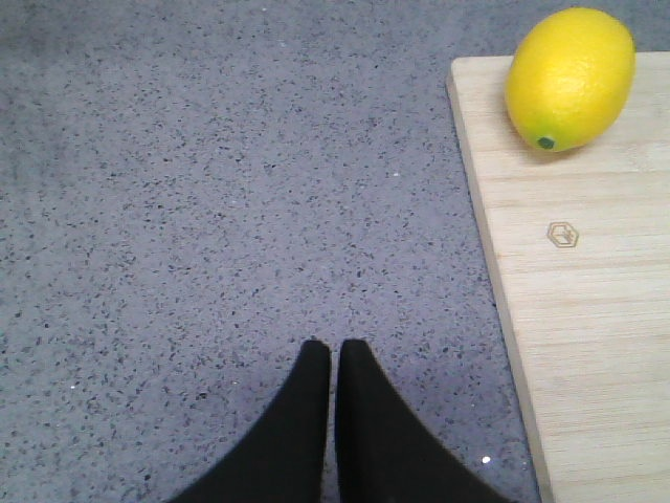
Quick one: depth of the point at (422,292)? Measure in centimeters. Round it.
29 centimeters

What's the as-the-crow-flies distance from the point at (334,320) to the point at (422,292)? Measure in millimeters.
52 millimeters

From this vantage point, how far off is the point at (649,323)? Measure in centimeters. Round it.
27 centimeters

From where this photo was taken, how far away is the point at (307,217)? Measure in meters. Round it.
0.31 meters

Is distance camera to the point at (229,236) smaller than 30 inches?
yes

